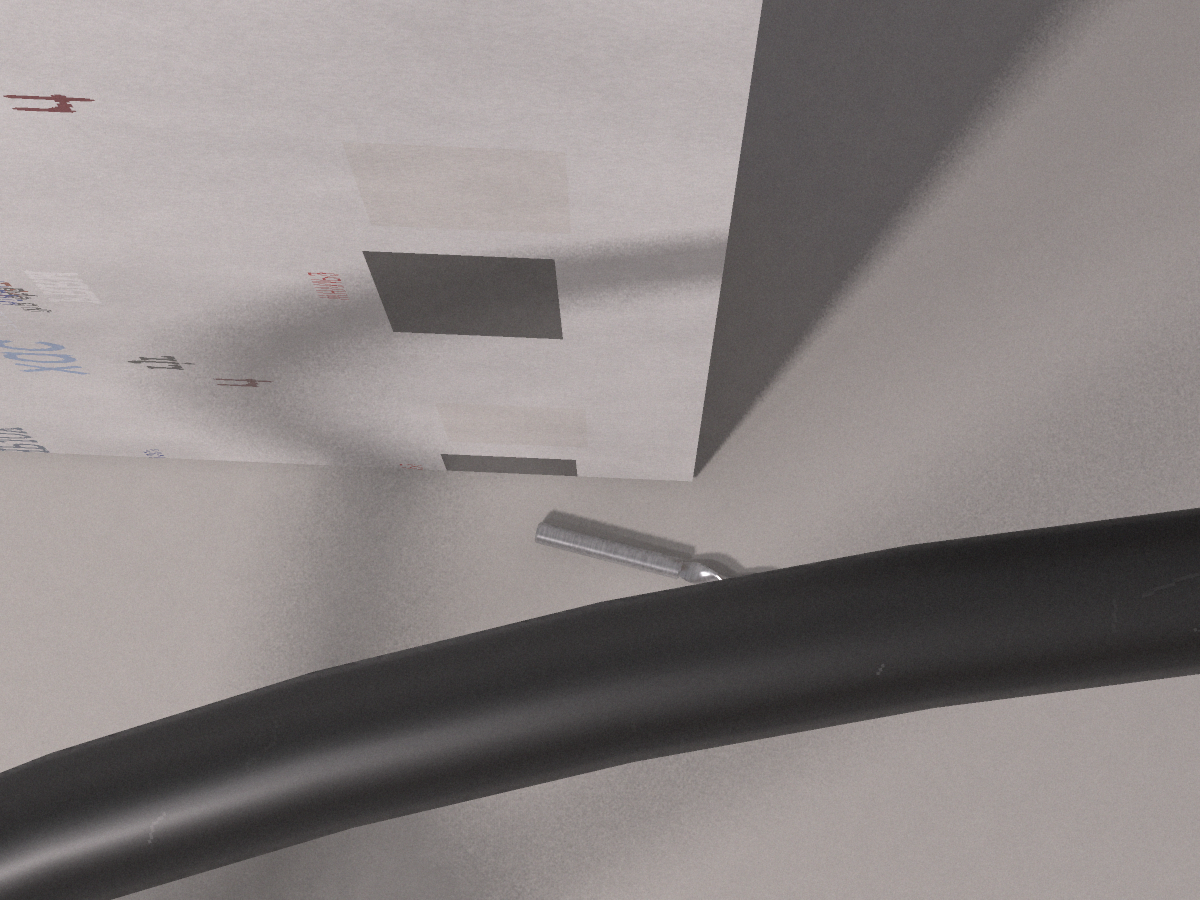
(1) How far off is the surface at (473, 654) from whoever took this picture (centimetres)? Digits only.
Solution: 31.4
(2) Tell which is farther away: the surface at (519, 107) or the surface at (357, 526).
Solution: surface at (357, 526)
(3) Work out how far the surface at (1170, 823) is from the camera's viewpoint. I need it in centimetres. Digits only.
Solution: 55.5
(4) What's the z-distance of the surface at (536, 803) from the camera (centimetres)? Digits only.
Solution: 55.6
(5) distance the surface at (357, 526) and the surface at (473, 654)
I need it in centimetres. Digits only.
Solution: 24.9
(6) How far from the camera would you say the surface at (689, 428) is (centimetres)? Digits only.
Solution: 50.3
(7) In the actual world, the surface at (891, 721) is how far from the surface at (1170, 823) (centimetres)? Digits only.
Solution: 4.3
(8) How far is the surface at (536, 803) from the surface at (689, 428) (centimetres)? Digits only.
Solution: 7.9
